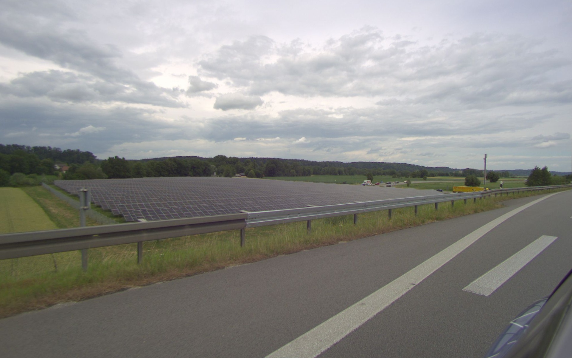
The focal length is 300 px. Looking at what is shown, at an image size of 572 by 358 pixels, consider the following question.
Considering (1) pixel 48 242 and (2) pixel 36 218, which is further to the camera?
(2) pixel 36 218

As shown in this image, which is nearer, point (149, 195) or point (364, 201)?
point (364, 201)

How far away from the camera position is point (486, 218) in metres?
10.6

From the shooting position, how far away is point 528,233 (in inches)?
307

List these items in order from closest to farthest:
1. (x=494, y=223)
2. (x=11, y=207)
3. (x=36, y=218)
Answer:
(x=494, y=223) < (x=36, y=218) < (x=11, y=207)

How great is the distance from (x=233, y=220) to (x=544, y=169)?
252 feet

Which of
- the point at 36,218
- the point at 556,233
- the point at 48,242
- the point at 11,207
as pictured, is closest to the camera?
the point at 556,233

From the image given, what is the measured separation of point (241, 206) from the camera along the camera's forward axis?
208 ft

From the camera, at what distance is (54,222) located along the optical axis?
54487 mm

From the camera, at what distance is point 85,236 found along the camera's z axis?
4448 centimetres

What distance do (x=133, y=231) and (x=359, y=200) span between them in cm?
4881

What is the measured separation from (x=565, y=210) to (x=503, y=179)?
9.53 meters

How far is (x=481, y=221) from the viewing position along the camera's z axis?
32.2ft

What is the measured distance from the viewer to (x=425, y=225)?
29.2ft

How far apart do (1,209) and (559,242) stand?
297ft

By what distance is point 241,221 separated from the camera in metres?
60.3

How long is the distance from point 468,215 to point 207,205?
53777mm

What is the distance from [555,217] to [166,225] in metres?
43.4

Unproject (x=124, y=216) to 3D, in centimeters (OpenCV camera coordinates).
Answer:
(-2899, 724, 5449)

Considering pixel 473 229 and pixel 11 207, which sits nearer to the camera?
pixel 473 229

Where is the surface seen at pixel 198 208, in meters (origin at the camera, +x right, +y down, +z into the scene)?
(-16.29, 6.23, 57.65)

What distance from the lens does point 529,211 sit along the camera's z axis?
13.3 metres

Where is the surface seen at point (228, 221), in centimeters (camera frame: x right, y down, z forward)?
(-1099, 905, 6034)
